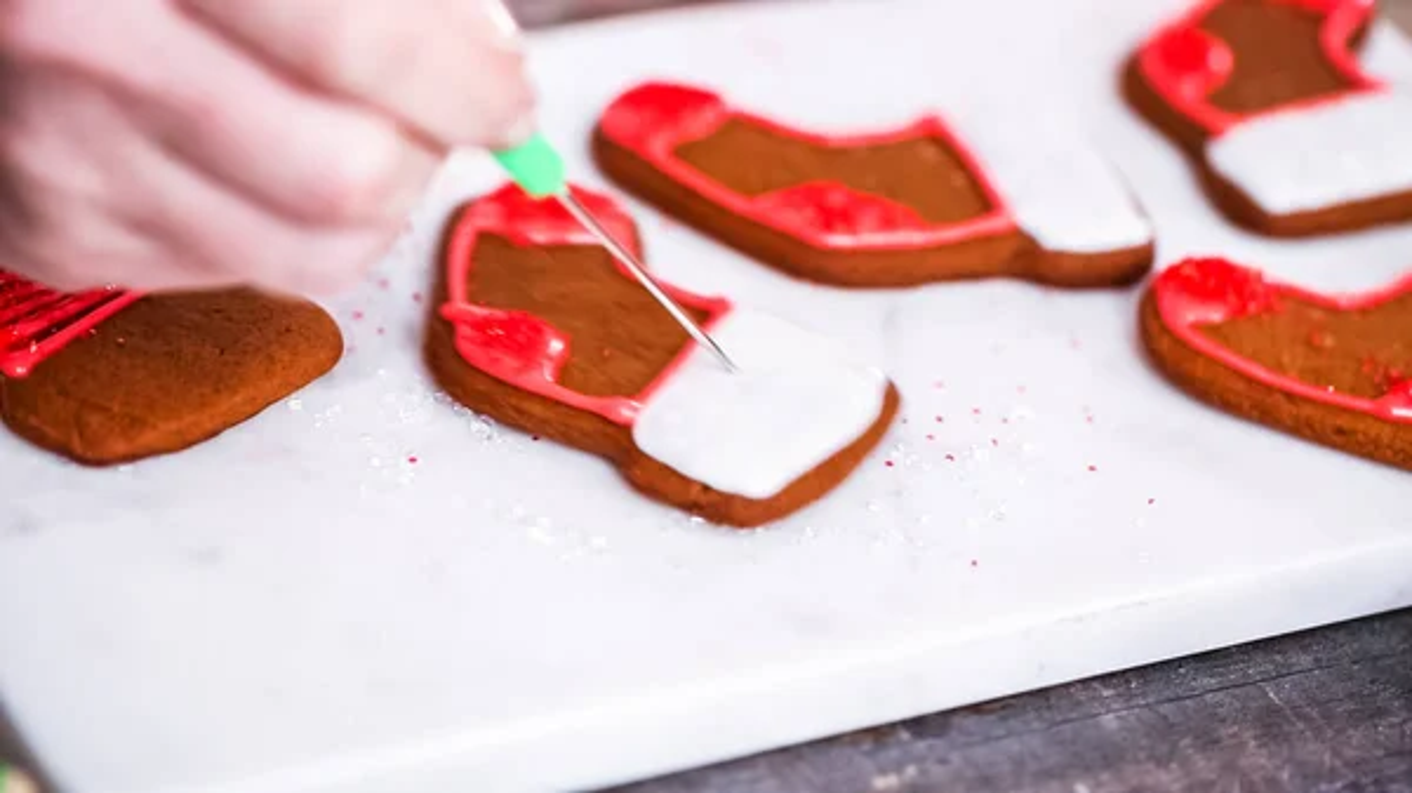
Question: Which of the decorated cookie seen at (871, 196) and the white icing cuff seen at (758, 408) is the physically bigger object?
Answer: The decorated cookie

